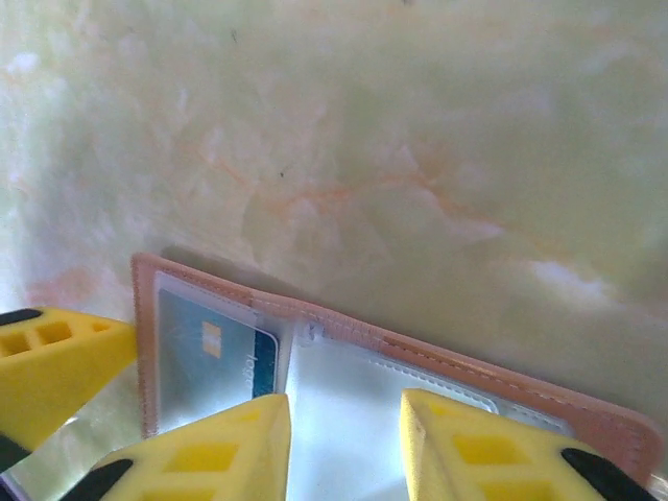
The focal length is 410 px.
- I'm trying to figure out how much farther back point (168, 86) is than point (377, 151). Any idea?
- 3.5cm
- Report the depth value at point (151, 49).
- 13.8cm
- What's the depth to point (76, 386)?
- 15.2cm
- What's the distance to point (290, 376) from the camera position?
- 11.8cm
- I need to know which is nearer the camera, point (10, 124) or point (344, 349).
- Point (344, 349)
